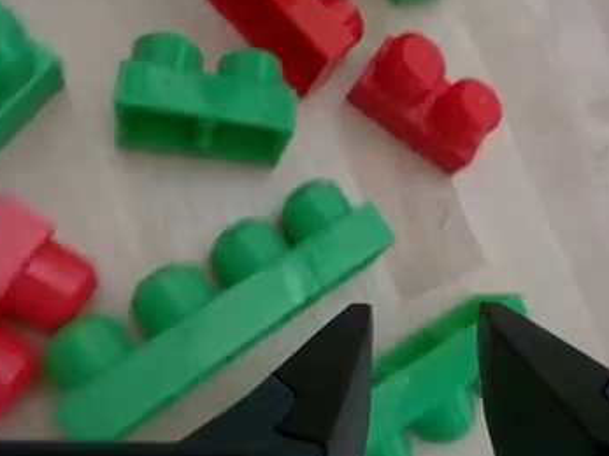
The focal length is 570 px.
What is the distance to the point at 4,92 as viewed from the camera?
0.204 meters

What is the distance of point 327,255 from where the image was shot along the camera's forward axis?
20.9 cm

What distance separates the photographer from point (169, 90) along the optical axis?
0.687ft

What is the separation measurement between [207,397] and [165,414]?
0.61 inches

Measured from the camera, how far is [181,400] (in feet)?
0.704

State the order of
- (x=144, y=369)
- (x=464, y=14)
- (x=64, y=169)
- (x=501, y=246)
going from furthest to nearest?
(x=464, y=14), (x=501, y=246), (x=64, y=169), (x=144, y=369)

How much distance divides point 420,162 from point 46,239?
158mm

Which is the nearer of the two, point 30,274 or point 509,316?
point 509,316

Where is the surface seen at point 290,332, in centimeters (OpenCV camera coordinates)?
(-0.5, 4.2, 23.0)

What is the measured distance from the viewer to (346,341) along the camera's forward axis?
87mm

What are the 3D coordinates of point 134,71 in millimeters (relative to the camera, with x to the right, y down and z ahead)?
(-59, -55, 208)

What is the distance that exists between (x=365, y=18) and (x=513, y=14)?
0.090 metres

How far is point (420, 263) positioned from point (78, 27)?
171 mm

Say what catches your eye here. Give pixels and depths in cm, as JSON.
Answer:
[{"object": "long green bar", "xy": [229, 320], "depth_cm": 19.5}, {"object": "small green block", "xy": [420, 381], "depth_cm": 20.7}]

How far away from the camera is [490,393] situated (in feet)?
0.299

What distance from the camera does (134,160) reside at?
231 millimetres

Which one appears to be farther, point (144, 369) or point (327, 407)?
point (144, 369)

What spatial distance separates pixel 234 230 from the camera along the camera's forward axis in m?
0.211
